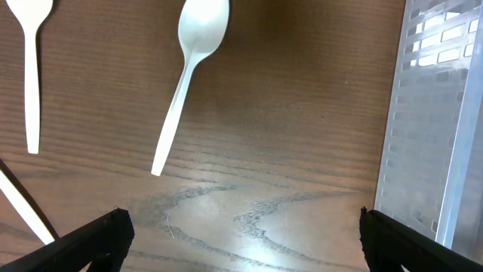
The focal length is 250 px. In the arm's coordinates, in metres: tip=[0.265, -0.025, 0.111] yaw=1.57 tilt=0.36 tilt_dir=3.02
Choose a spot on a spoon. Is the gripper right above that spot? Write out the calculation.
Spoon: at (204, 19)
Where the gripper would land: (235, 160)
Error right in the image: about -0.026 m
Error up in the image: about 0.117 m
Image right, in the arm's axes = (cos(yaw), sin(yaw)) = (cos(1.57), sin(1.57)) = (0.001, 1.000)
Image up, in the arm's axes = (-sin(yaw), cos(yaw)) = (-1.000, 0.001)
Move = error right * image right + error up * image up = -0.026 * (0.001, 1.000) + 0.117 * (-1.000, 0.001) = (-0.117, -0.026) m
Goal = tip + move = (0.265, -0.025) + (-0.117, -0.026) = (0.148, -0.051) m
Distance to move = sqrt((-0.117)^2 + (-0.026)^2) = 0.120 m
Lined up (within 0.02 m)? 0.120 >= 0.02, so no
